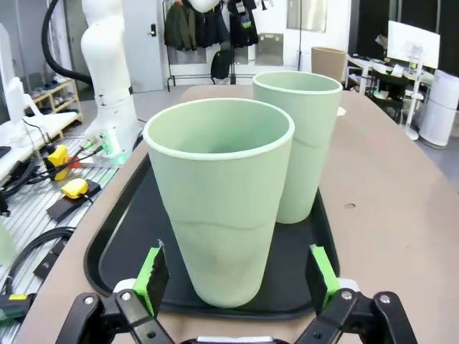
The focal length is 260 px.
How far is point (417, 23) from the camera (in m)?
2.876
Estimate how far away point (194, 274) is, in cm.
19.5
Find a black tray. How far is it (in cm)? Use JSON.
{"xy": [138, 220], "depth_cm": 30.8}
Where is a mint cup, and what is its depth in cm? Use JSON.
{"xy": [211, 195], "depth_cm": 12.6}
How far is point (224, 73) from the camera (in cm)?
353.4
